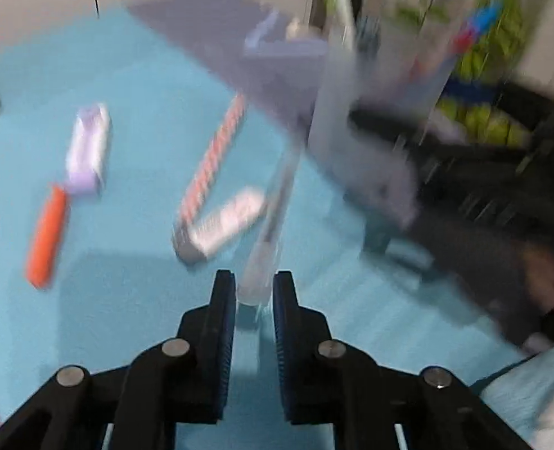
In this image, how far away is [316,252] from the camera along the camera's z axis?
0.629ft

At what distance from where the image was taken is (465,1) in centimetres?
50.6

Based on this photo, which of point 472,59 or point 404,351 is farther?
point 472,59

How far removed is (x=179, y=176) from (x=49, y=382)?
0.540 ft

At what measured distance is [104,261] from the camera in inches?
6.75

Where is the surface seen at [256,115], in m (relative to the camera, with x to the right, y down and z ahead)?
(-0.015, -0.083, 0.253)

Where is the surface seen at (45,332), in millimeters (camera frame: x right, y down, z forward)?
(-118, 59, 142)

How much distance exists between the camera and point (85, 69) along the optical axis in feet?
0.88

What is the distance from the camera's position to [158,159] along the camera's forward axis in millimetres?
217

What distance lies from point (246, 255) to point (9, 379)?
0.487ft

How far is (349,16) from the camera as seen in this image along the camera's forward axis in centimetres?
16.0

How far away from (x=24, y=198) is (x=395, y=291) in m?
0.24

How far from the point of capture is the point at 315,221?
204 millimetres

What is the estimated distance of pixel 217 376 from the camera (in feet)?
0.24

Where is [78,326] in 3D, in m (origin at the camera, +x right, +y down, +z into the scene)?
(-0.099, 0.054, 0.148)

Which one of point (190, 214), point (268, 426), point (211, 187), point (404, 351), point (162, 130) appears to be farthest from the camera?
point (162, 130)

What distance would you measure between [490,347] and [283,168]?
17.5 cm

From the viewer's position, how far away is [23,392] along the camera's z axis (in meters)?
0.12

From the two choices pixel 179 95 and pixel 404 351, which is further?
pixel 179 95

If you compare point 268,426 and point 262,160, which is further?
point 262,160

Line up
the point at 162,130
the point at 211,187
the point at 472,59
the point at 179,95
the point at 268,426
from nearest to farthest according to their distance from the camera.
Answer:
the point at 268,426, the point at 211,187, the point at 162,130, the point at 179,95, the point at 472,59

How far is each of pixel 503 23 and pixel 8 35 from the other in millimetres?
893

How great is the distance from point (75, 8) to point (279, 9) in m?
0.48
